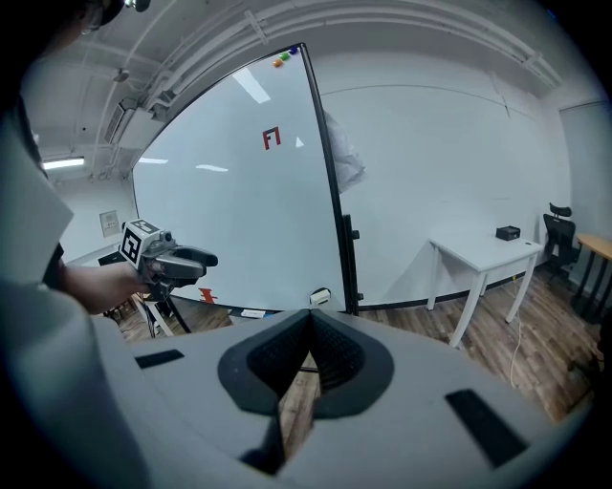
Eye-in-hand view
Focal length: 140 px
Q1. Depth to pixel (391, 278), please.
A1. approximately 133.4cm

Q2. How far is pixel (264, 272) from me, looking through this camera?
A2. approximately 47.8cm

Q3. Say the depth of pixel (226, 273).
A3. approximately 52.4cm

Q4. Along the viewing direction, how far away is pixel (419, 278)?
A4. approximately 126.3cm

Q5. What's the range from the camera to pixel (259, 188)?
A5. approximately 39.6cm

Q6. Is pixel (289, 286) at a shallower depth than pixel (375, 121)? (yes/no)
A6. yes

